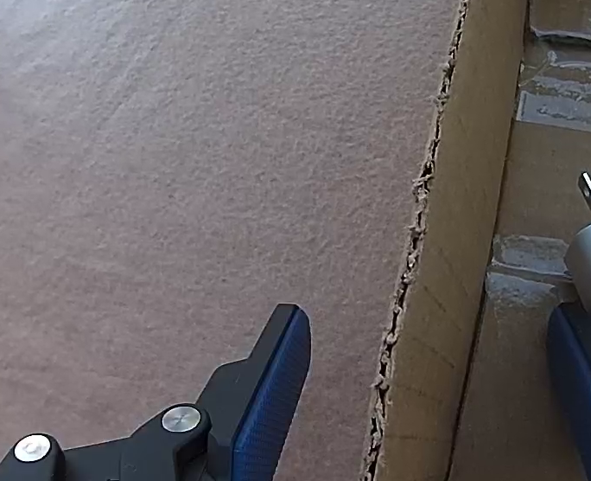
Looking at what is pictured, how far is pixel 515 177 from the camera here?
139 mm

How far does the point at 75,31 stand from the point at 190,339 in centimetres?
16.7

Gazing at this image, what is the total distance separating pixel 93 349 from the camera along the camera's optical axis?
0.165m

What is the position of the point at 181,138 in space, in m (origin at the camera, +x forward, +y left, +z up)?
(0.185, 0.042, 0.035)

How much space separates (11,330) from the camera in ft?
0.585

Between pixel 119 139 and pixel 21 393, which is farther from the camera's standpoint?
pixel 119 139

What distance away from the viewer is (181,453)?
8.0 centimetres

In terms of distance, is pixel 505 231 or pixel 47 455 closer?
pixel 47 455

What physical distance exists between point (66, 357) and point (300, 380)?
92mm

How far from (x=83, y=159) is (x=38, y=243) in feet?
0.120

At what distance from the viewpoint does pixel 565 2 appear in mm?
153

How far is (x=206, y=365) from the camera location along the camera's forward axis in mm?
152

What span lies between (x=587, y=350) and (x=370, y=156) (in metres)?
0.091

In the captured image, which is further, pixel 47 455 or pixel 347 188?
pixel 347 188

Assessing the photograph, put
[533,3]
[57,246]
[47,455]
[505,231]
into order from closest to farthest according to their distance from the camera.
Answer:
[47,455]
[505,231]
[533,3]
[57,246]

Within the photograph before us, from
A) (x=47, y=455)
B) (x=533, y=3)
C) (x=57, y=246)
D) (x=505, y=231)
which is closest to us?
(x=47, y=455)

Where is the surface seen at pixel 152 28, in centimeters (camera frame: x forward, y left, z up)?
(21.4, 6.6, 8.8)

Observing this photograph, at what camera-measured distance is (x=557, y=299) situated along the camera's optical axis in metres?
0.123

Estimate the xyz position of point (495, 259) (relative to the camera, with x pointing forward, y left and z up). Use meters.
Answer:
(0.133, -0.052, -0.005)

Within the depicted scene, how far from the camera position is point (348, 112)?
0.551 feet

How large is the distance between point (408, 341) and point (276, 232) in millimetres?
86

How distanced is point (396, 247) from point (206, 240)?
2.34 inches

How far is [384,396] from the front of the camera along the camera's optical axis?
7.3cm
